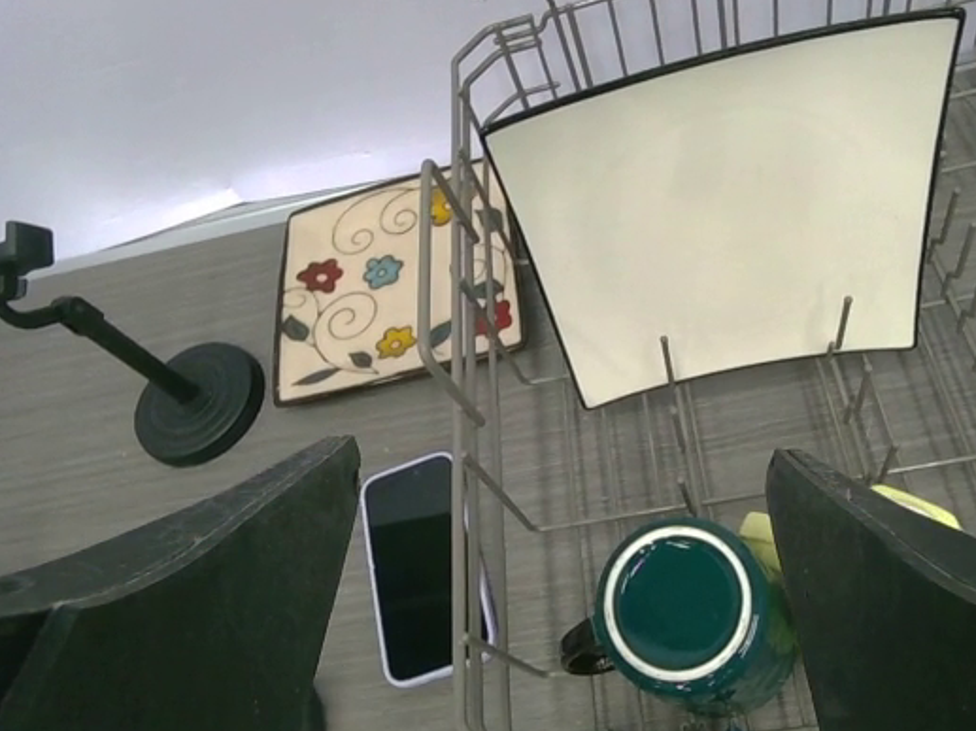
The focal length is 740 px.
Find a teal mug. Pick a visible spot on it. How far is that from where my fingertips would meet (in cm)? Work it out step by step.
Where the fingertips would meet: pixel (558, 466), depth ≈ 14.9 cm
Teal mug: pixel (689, 622), depth ≈ 33.0 cm
Forward = object depth - fingertip depth = 33.0 - 14.9 = 18.1 cm
Right of the fingertips ≈ 5.5 cm
Down from the fingertips ≈ 9.2 cm
Straight-line distance = √(forward² + right² + down²) = √(18.1² + 5.5² + 9.2²) = 21.0 cm
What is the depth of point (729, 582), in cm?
32.9
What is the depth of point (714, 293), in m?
0.425
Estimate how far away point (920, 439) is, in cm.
47.3
